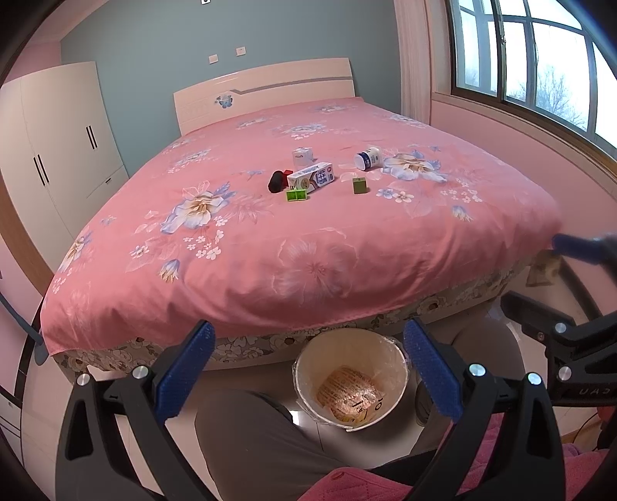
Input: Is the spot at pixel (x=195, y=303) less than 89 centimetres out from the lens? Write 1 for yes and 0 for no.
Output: 1
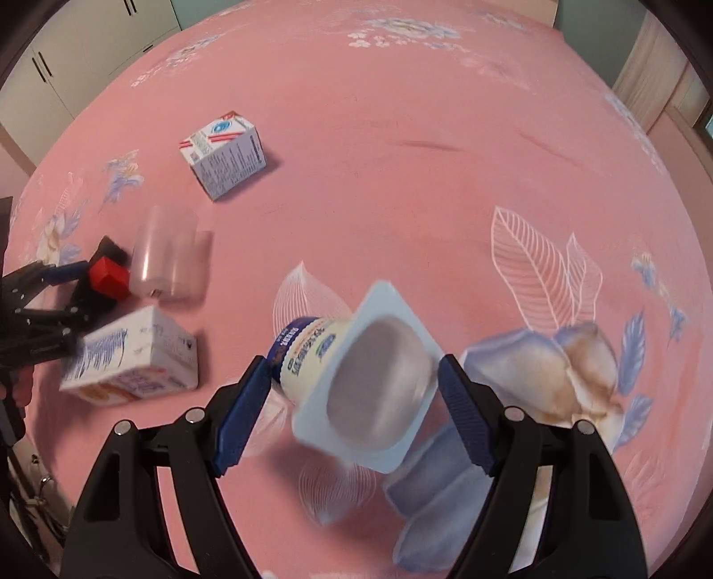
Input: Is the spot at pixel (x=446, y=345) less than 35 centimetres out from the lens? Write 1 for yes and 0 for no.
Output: 1
